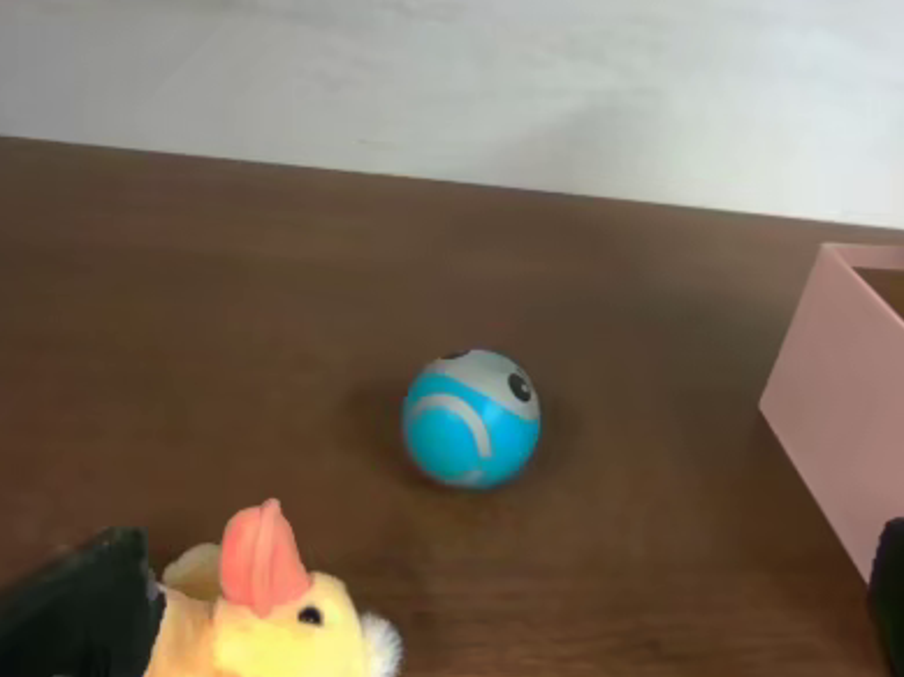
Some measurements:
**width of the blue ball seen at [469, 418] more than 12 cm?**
Nope.

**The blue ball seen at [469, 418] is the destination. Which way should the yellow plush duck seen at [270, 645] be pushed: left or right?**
Right.

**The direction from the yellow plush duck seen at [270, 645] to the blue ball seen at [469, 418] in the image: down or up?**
Up.

